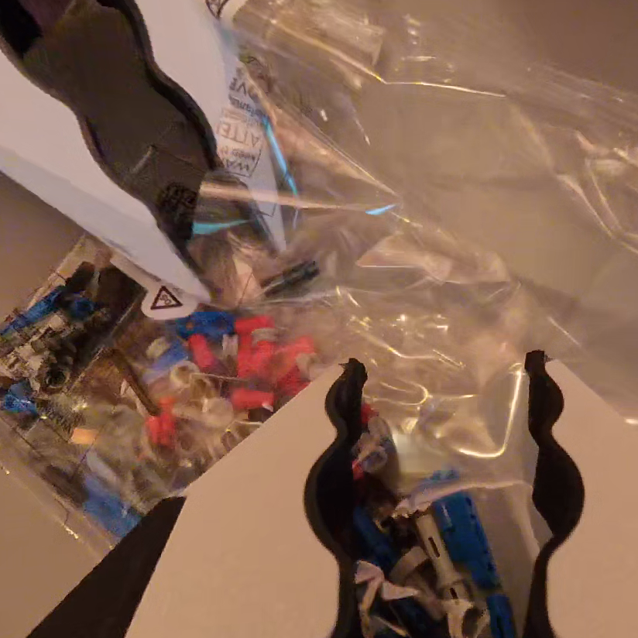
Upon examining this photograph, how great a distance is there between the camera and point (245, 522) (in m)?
0.087

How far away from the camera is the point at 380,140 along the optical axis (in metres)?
0.197

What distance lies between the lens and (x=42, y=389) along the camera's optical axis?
0.208m

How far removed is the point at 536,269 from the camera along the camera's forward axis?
15.8 cm

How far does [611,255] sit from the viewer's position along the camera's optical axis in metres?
0.150

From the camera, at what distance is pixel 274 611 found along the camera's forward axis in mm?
72

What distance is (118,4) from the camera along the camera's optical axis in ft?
0.562

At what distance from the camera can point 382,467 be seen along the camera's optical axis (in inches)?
5.92

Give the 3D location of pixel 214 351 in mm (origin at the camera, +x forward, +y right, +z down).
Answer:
(183, -27, 11)

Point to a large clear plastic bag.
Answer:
[588,197]
